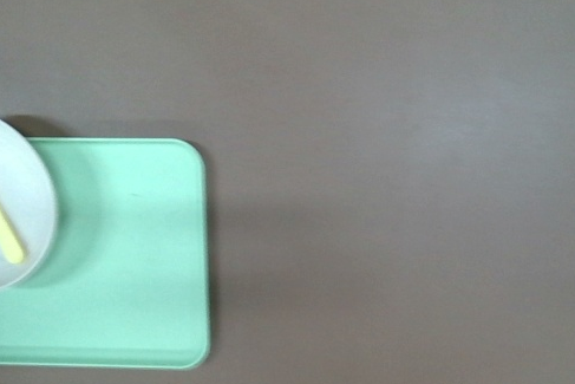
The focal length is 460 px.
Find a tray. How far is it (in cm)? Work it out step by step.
Position in the image: (116, 298)
Edge pixels: (82, 138), (82, 365)
Size in the image = 365 − 138 = 227 px
Physical size ≈ 26.7 cm
Depth = focal length × physical size ÷ size in the image = 460 × 26.7 ÷ 227 = 54.1 cm
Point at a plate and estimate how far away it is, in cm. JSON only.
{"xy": [17, 174], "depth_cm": 50.3}
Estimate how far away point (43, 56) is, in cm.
49.3
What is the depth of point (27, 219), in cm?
51.1
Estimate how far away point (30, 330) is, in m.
0.54
